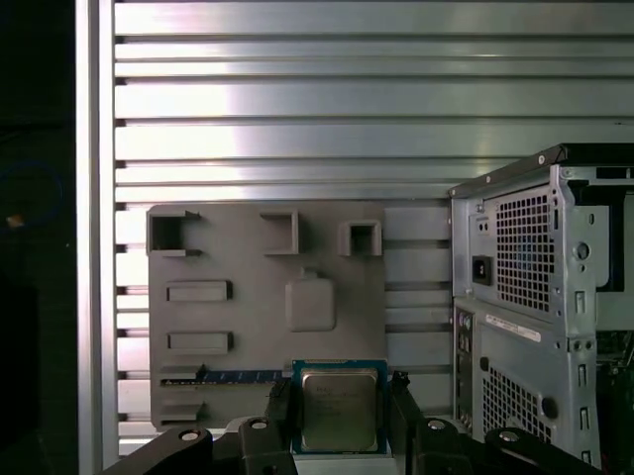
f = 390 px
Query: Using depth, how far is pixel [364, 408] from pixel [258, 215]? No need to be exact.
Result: 24 cm
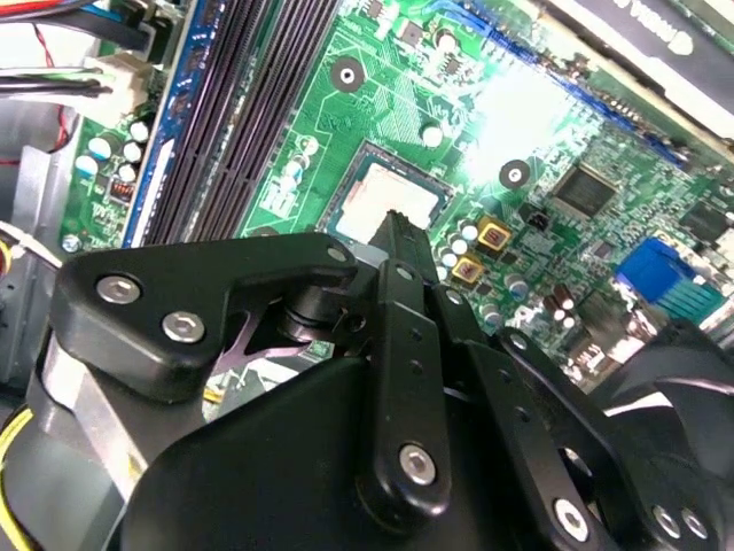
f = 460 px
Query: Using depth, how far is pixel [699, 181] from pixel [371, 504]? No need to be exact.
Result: 19 cm
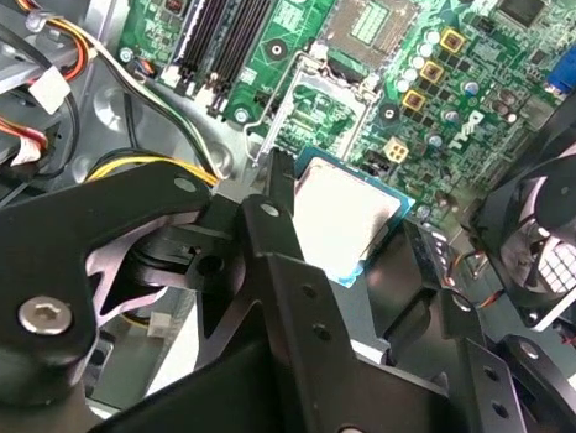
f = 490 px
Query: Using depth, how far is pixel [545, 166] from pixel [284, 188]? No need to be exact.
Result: 17 cm
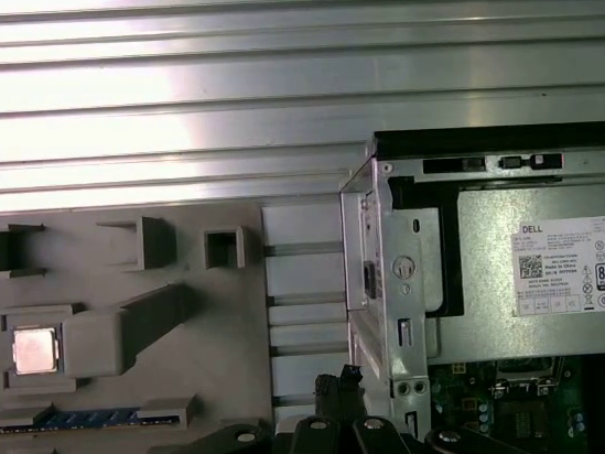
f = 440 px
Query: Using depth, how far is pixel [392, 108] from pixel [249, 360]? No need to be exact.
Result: 23 cm
